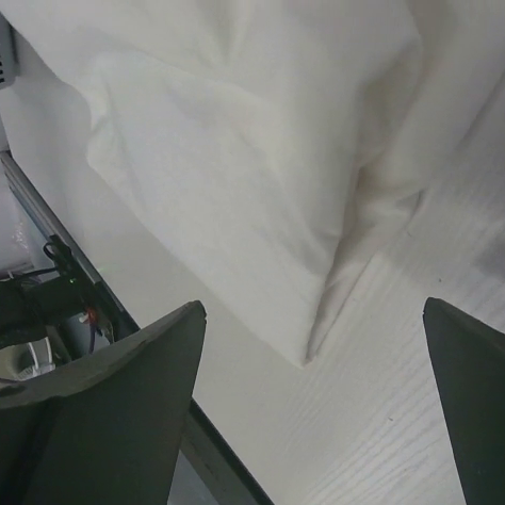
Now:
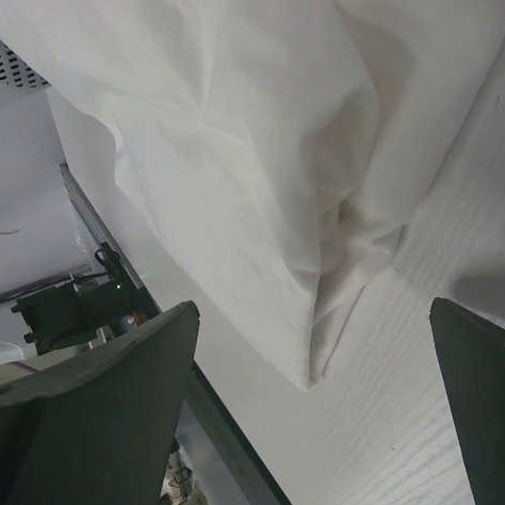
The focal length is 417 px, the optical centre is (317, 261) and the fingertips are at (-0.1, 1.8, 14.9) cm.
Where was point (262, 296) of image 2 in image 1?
[270, 267]
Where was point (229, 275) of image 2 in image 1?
[231, 249]
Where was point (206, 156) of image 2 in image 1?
[220, 120]
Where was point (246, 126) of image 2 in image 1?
[285, 82]
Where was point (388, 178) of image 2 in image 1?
[417, 138]
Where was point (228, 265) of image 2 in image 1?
[232, 238]
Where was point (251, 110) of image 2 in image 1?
[295, 62]
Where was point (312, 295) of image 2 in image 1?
[329, 261]
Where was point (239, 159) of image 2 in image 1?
[260, 121]
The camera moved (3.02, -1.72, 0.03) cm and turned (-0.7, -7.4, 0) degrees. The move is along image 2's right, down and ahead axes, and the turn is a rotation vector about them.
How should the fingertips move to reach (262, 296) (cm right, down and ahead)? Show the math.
In image 1: (270, 267)
Lens distortion: small
With the camera's turn undone = (270, 267) rotated by (0.7, 7.4, 0) degrees = (324, 262)
Shift in x = 324 - 262 = 62 px
Pixels from centre = 324 - 317 = 7 px
Depth = (focal length · move right - pixels from centre · move ahead) / shift = (417 · 3.02 - 7 · 0.03) / 62 = (1259.34 - 0.21) / 62 = 1259.13 / 62 = 20.3 cm
Right of the camera = (x - centre x) · depth / focal length = (262 - 317) · 20.3 / 417 = -2.7 cm
Down from the camera = (y - centre y) · depth / focal length = (296 - 261) · 20.3 / 417 = 1.7 cm
From the fingertips = (right, down, depth) - fingertips = (-2.7, 1.7, 20.3) - (-0.1, 1.8, 14.9) = (-2.6, -0.1, 5.4) cm
Would closing now pinch that exact spot? no
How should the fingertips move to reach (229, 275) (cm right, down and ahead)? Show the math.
In image 1: (231, 249)
Lens distortion: small
With the camera's turn undone = (231, 249) rotated by (0.7, 7.4, 0) degrees = (286, 244)
Shift in x = 286 - 229 = 57 px
Pixels from centre = 286 - 317 = -31 px
Depth = (focal length · move right - pixels from centre · move ahead) / shift = (417 · 3.02 - (-31) · 0.03) / 57 = (1259.34 - (-0.93)) / 57 = 1260.27 / 57 = 22.1 cm
Right of the camera = (x - centre x) · depth / focal length = (229 - 317) · 22.1 / 417 = -4.7 cm
Down from the camera = (y - centre y) · depth / focal length = (275 - 261) · 22.1 / 417 = 0.7 cm
From the fingertips = (right, down, depth) - fingertips = (-4.7, 0.7, 22.1) - (-0.1, 1.8, 14.9) = (-4.6, -1.1, 7.2) cm
Would closing now pinch that exact spot? no
